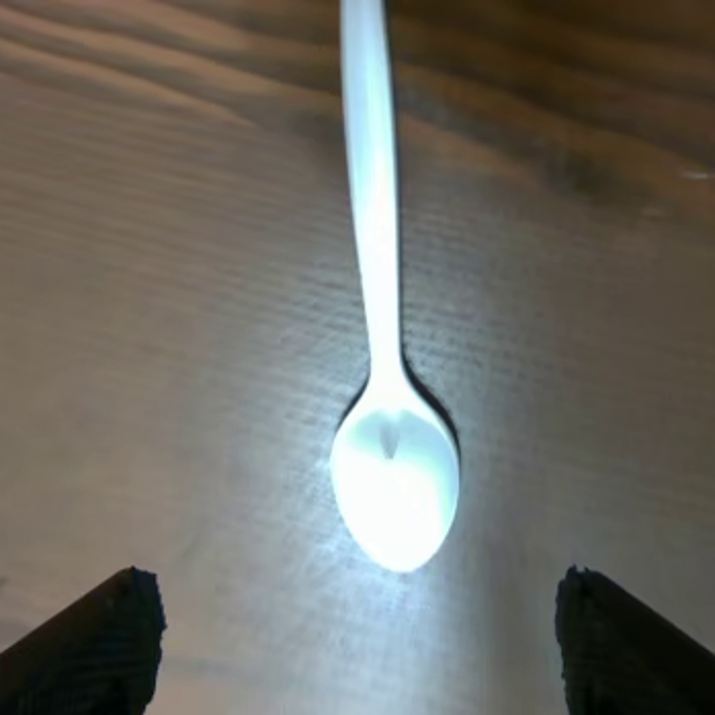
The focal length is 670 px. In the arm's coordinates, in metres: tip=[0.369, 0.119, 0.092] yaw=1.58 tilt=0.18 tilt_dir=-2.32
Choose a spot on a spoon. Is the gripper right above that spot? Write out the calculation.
Spoon: pixel (394, 461)
Going straight down, the gripper lands at: (392, 376)
Offset right in the image ≈ 0.001 m
Offset up in the image ≈ -0.026 m
Image right, in the arm's axes = (cos(yaw), sin(yaw)) = (cos(1.58), sin(1.58)) = (-0.009, 1.000)
Image up, in the arm's axes = (-sin(yaw), cos(yaw)) = (-1.000, -0.009)
Move = offset right * image right + offset up * image up = 0.001 * (-0.009, 1.000) + (-0.026) * (-1.000, -0.009) = (0.026, 0.001) m
Goal = tip + move = (0.369, 0.119) + (0.026, 0.001) = (0.395, 0.120) m
Distance to move = sqrt(0.026^2 + 0.001^2) = 0.026 m
Lined up (within 0.02 m)? 0.026 >= 0.02, so no
